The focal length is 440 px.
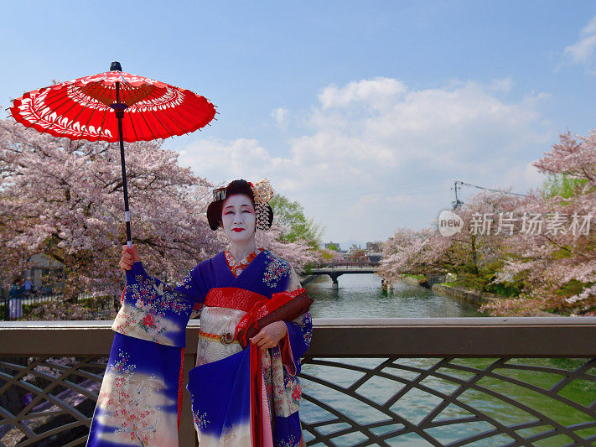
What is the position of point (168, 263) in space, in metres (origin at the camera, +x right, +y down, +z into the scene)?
(-2.51, 0.78, 8.34)

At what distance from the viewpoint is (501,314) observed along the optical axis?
10.7 m

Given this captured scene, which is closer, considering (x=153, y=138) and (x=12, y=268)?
(x=153, y=138)

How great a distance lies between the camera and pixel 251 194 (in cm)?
176

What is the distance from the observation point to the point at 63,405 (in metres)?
1.80

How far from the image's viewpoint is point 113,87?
172 cm

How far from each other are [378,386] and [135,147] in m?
7.35

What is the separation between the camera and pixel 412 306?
19.8m

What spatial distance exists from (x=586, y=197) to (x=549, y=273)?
5.58 feet

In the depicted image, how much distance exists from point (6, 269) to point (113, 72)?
741 cm

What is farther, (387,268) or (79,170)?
(387,268)

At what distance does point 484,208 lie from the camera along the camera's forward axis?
18.4 meters

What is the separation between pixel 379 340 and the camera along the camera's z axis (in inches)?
64.6

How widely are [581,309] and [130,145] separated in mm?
9717

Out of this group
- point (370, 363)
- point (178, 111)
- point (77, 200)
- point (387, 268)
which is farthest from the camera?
point (387, 268)

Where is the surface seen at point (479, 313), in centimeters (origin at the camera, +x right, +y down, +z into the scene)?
(652, 324, 1583)

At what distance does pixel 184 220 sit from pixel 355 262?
3091 centimetres

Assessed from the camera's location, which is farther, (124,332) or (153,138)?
(153,138)

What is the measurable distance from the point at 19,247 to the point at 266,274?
7.03m

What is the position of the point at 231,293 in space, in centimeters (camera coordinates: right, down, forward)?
(-24, 26, 160)

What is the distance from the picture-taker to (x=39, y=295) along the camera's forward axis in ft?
26.0

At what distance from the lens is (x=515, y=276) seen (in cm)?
1235

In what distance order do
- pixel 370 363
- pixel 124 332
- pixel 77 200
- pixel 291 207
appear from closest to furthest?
pixel 124 332 → pixel 77 200 → pixel 370 363 → pixel 291 207
